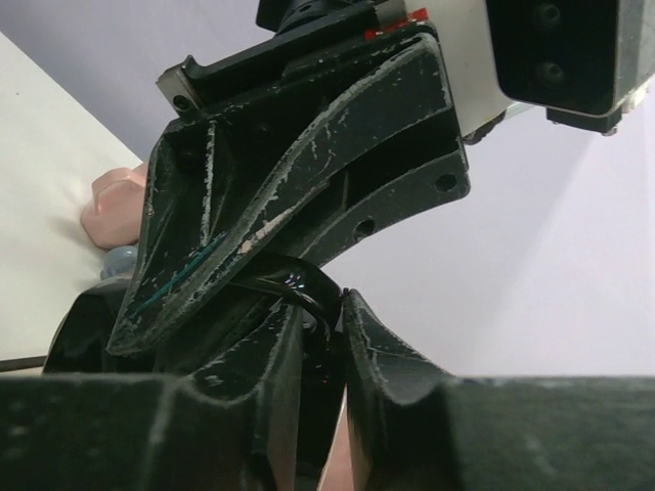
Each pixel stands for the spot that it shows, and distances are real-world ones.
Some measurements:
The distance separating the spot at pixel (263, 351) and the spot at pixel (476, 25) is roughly 4.9 inches.
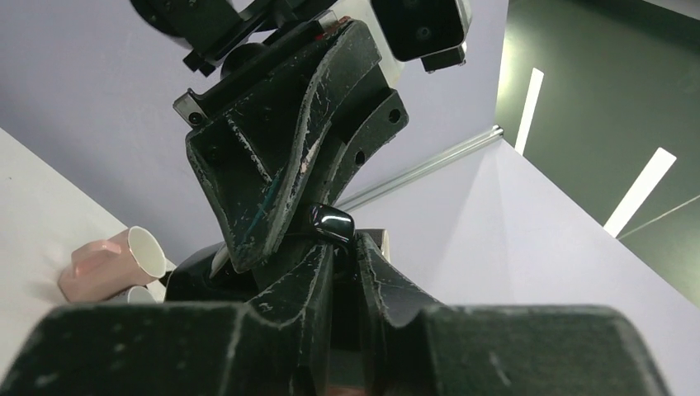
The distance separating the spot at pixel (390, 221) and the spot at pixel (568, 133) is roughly 81.7 inches.
